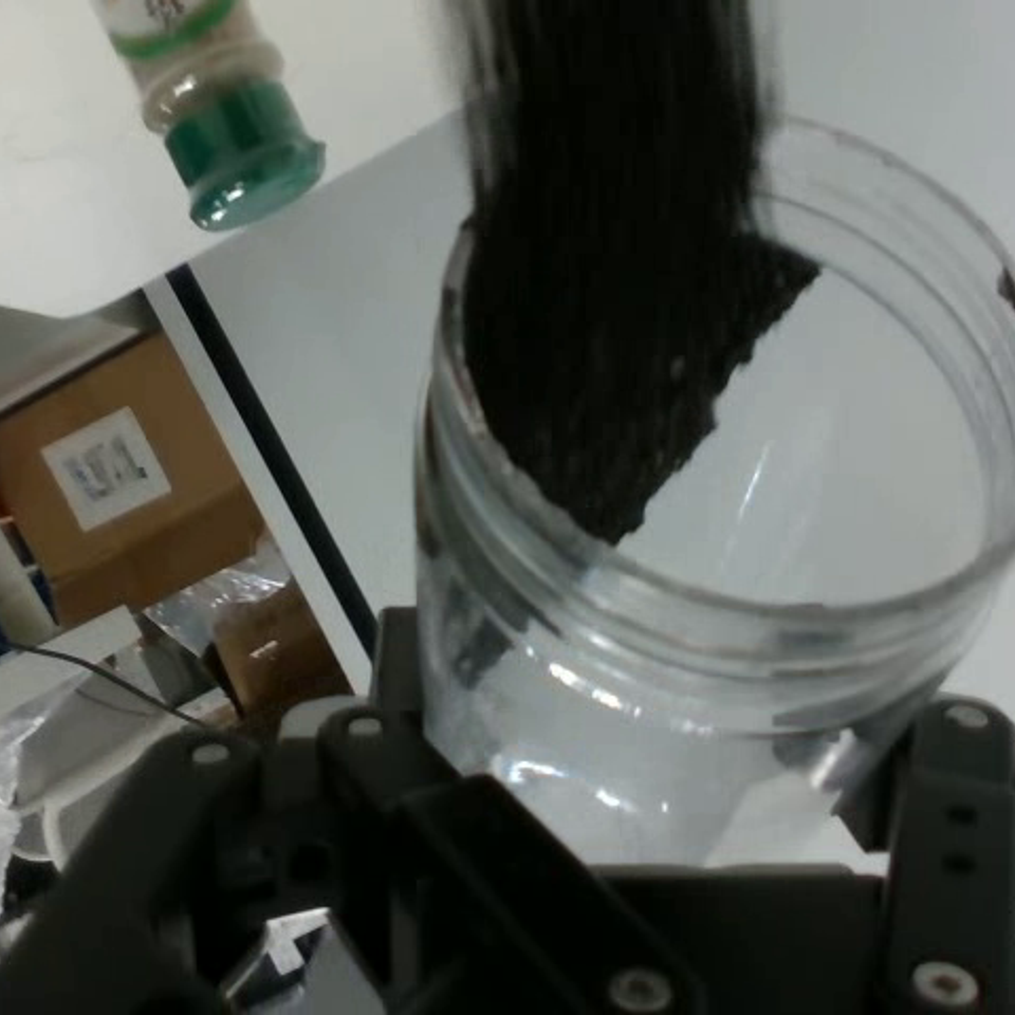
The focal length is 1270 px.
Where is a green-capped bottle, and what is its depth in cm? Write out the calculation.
Location: (212, 104)
Opposite edges: (145, 125), (280, 60)
Apparent span = √((280 − 145)² + (125 − 60)²) = 150 px
Physical span ≈ 3.7 cm
Distance = focal length × physical span ÷ apparent span = 1270 × 3.7 ÷ 150 = 31.3 cm
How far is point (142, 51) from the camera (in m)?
0.310
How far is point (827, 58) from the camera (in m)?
0.883
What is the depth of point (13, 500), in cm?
125.8
